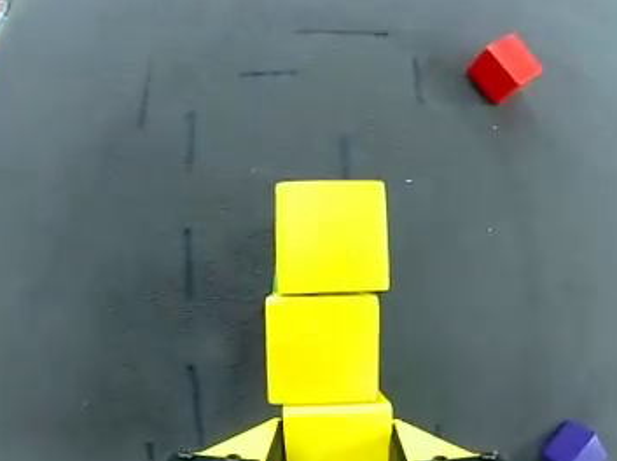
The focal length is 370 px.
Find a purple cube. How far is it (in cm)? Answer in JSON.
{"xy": [572, 453], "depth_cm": 17.6}
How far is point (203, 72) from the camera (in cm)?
18.1
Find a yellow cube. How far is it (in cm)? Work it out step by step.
Position in the image: (331, 224)
Edge pixels: (329, 182), (333, 292)
Apparent size = √((333 − 329)² + (292 − 182)²) = 110 px
Real size ≈ 3.0 cm
Distance from the camera = focal length × real size ÷ apparent size = 370 × 3.0 ÷ 110 = 10.1 cm
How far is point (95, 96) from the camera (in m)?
0.173
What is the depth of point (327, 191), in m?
0.098
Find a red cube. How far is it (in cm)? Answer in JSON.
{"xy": [506, 67], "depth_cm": 16.7}
